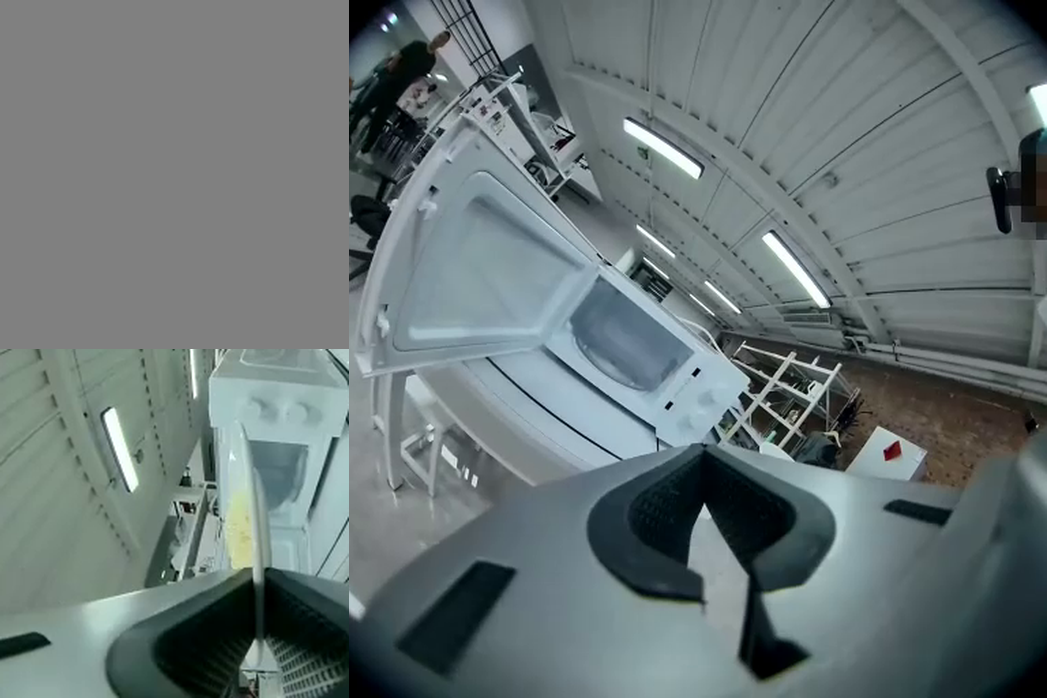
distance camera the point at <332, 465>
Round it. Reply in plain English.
Measured from the camera, the point at <332, 465> is 0.4 m away.
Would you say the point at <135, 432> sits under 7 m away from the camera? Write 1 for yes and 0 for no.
1
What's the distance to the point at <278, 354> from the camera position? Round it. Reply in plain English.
The camera is separated from the point at <278, 354> by 0.4 m.
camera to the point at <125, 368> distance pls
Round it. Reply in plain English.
The camera is separated from the point at <125, 368> by 3.0 m.
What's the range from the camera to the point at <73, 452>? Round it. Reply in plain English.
In camera coordinates, the point at <73, 452> has a depth of 2.6 m.
